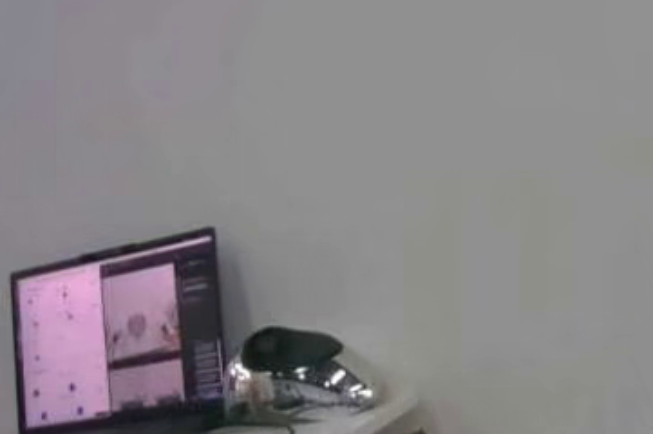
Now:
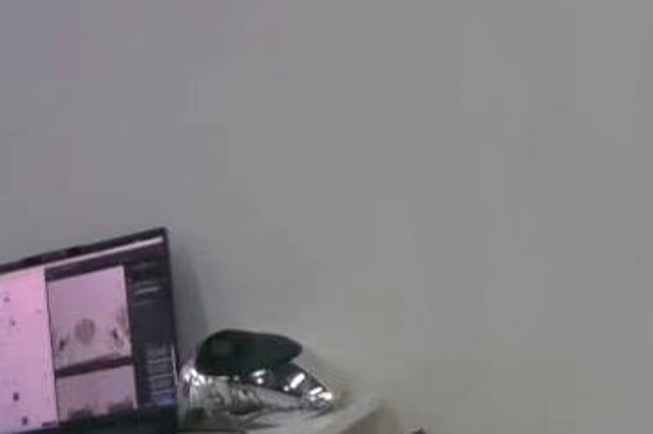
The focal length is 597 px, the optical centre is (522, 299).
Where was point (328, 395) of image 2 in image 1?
[368, 392]
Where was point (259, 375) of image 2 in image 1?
[301, 371]
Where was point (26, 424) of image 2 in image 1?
[81, 413]
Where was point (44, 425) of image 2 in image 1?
[98, 415]
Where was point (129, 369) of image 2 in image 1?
[178, 363]
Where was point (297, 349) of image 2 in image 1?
[338, 347]
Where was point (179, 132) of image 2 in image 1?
[228, 135]
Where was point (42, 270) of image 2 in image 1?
[98, 266]
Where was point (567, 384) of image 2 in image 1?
[602, 386]
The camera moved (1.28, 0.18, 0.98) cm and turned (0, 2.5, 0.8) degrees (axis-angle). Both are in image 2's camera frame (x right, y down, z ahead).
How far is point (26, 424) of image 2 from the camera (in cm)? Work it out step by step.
Match in image 1: (81, 413)
Lens distortion: too large to triangulate
Depth by eye ≈ 81.2 cm
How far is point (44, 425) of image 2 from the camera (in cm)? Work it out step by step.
Match in image 1: (98, 415)
Lens distortion: too large to triangulate
Depth by eye ≈ 80.4 cm
